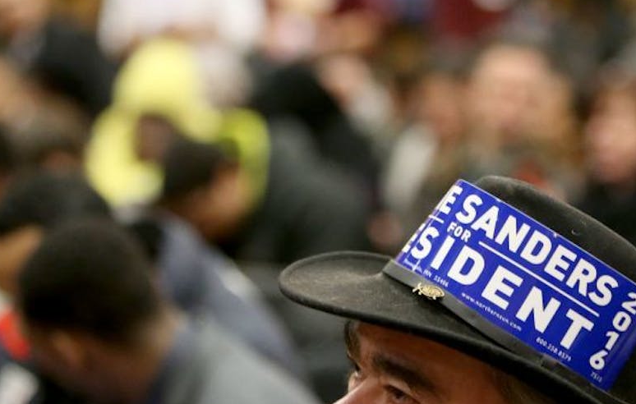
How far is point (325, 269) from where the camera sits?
1.76 meters

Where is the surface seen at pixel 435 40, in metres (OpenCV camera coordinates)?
(0.86, -1.18, 11.28)

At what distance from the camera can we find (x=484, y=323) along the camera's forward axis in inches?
62.1

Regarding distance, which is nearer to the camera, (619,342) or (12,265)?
(619,342)

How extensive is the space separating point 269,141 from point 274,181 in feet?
0.85

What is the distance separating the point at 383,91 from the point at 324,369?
480cm

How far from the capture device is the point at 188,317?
3.54 meters

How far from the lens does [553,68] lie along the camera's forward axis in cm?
600

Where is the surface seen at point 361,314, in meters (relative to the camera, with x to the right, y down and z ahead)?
(0.04, 0.11, 1.56)

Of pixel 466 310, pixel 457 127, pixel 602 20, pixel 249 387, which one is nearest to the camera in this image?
pixel 466 310

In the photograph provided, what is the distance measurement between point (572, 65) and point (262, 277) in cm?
441

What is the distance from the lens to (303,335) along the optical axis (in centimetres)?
419

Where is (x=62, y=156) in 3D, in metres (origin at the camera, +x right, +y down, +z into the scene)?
(-0.75, -0.13, 4.51)

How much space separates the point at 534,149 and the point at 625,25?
19.7 ft

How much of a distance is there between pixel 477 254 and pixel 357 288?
14cm

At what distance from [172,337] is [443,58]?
15.5 ft

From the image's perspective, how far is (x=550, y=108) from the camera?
5506 millimetres

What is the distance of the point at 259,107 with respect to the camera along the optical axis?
20.0 ft

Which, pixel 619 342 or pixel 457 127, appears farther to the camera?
pixel 457 127

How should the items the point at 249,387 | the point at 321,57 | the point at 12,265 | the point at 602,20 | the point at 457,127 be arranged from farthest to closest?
the point at 602,20 → the point at 321,57 → the point at 457,127 → the point at 12,265 → the point at 249,387

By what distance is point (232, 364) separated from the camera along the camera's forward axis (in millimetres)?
2844

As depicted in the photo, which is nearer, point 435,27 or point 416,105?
point 416,105

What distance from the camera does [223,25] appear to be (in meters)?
8.51
